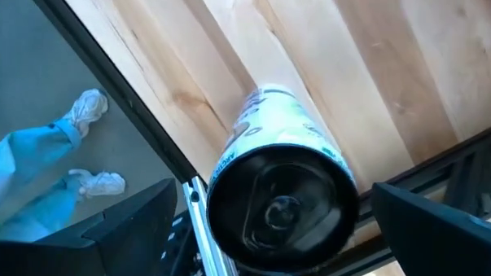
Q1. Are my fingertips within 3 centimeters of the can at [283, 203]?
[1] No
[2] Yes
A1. 2

